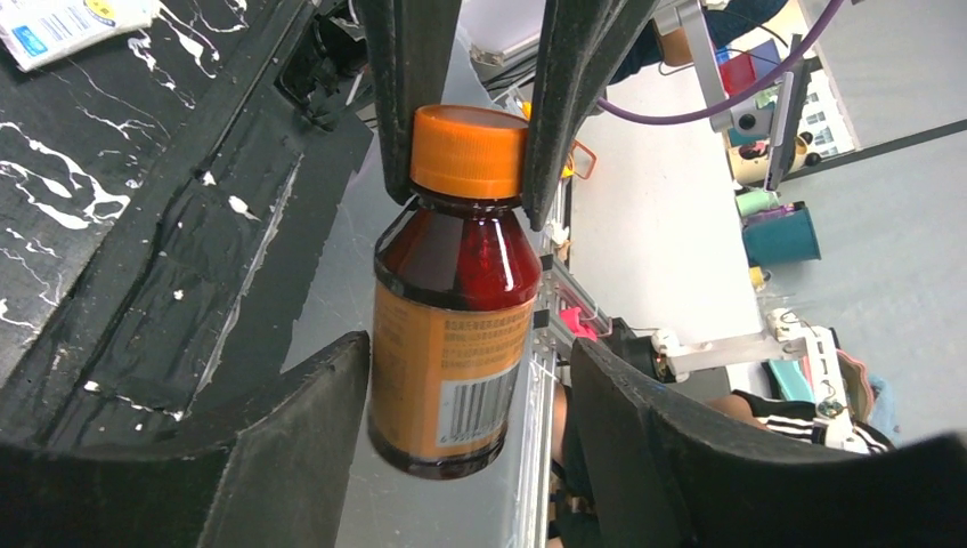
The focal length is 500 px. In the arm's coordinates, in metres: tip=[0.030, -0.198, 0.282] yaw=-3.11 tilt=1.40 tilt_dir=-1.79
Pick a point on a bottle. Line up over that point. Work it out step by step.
Bottle: pixel (454, 262)
Spot straight below the gripper: (86, 406)
Error right in the picture ≈ -0.035 m (measured in the arm's xy plane; from this camera angle, the point appears right of the landing spot)
Error up in the picture ≈ 0.006 m
Picture right, in the arm's axes = (cos(yaw), sin(yaw)) = (cos(-3.11), sin(-3.11)) = (-1.000, -0.032)
Picture up, in the arm's axes = (-sin(yaw), cos(yaw)) = (0.032, -1.000)
Move = error right × picture right + error up × picture up = -0.035 × (-1.000, -0.032) + 0.006 × (0.032, -1.000) = (0.035, -0.005) m
New position = tip + move = (0.030, -0.198) + (0.035, -0.005) = (0.065, -0.203) m
Distance to move = √(0.035² + (-0.005)²) = 0.035 m
Already lined up (within 0.02 m)? 0.035 ≥ 0.02, so no
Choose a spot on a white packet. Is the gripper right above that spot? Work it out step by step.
White packet: pixel (48, 27)
Spot straight below the gripper: (86, 406)
Error right in the picture ≈ -0.083 m
Error up in the picture ≈ 0.212 m
Picture right, in the arm's axes = (cos(yaw), sin(yaw)) = (cos(-3.11), sin(-3.11)) = (-1.000, -0.032)
Picture up, in the arm's axes = (-sin(yaw), cos(yaw)) = (0.032, -1.000)
Move = error right × picture right + error up × picture up = -0.083 × (-1.000, -0.032) + 0.212 × (0.032, -1.000) = (0.090, -0.209) m
New position = tip + move = (0.030, -0.198) + (0.090, -0.209) = (0.120, -0.407) m
Distance to move = √(0.090² + (-0.209)²) = 0.228 m
Lined up (within 0.02 m)? 0.228 ≥ 0.02, so no
